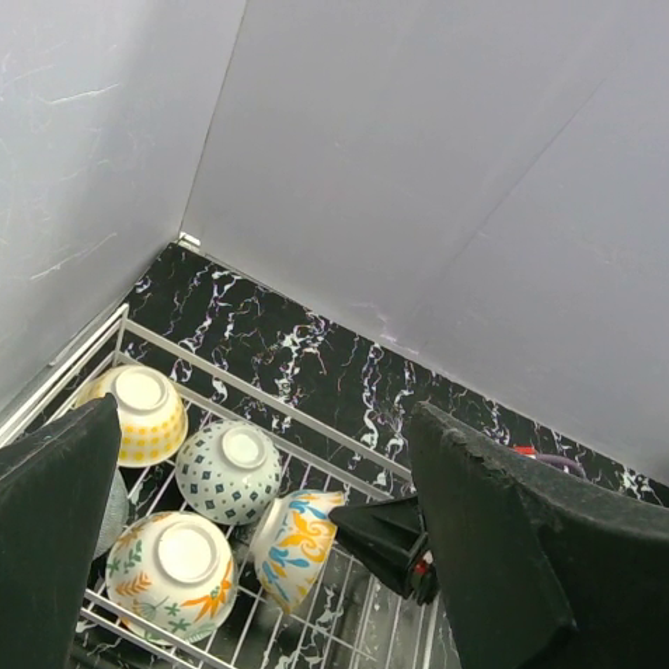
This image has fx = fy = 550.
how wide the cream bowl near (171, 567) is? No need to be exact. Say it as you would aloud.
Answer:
Eleven centimetres.
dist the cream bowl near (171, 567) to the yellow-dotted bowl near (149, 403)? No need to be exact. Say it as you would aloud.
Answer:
Seventeen centimetres.
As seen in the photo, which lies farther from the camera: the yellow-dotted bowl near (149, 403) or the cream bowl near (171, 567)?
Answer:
The yellow-dotted bowl.
